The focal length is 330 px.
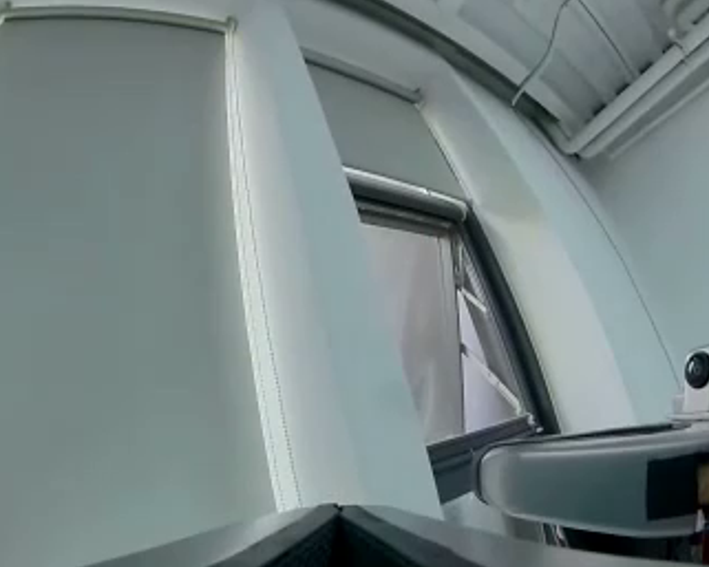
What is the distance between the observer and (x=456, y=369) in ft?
3.569

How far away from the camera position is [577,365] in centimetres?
82.1

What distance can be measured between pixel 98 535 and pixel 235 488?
0.187m

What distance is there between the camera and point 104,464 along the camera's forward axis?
30.8 cm

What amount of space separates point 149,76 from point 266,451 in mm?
913

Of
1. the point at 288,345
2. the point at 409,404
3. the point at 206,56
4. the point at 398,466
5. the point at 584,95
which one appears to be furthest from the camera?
the point at 584,95

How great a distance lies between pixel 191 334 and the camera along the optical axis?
17.90 inches

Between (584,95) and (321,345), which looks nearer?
(321,345)

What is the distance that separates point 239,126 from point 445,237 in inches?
30.05

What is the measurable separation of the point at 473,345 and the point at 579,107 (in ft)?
6.484

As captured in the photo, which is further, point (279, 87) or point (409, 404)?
point (279, 87)

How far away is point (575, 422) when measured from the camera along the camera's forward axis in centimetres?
79.4

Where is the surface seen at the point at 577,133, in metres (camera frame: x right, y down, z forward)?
(1.350, -0.960, 1.825)

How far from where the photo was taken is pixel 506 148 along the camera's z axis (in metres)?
1.070

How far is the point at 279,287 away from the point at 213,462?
25.4 centimetres

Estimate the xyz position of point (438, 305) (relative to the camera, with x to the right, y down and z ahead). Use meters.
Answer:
(0.299, 0.074, 1.176)

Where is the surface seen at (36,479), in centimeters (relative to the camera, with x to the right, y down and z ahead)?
(-38.6, 22.0, 25.5)

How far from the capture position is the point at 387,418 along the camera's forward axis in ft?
1.072

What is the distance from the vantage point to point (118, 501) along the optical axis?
0.960ft

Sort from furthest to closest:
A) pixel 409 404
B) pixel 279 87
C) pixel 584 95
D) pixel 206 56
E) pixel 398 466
pixel 584 95
pixel 206 56
pixel 279 87
pixel 409 404
pixel 398 466

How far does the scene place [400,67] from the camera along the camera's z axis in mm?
1298

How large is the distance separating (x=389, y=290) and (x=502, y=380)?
0.573 m

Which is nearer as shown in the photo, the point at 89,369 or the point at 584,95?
the point at 89,369
